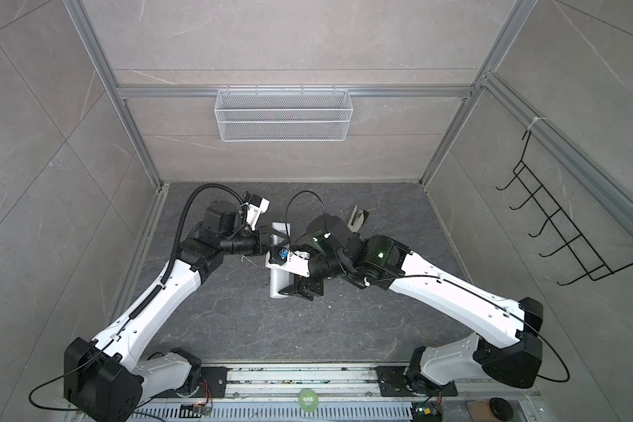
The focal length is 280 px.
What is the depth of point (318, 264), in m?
0.56
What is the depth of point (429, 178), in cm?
123.0
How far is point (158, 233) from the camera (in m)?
1.06
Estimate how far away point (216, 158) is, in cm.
116.5
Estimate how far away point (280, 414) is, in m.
0.71
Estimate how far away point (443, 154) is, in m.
1.12
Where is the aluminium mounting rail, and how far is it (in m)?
(268, 384), 0.760 m
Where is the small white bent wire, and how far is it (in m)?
(242, 259), 0.988 m
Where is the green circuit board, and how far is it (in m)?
(420, 412), 0.723 m
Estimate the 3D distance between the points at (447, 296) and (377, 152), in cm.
81.8
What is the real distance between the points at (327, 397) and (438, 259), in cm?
60.1
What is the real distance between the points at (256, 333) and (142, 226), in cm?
65.2
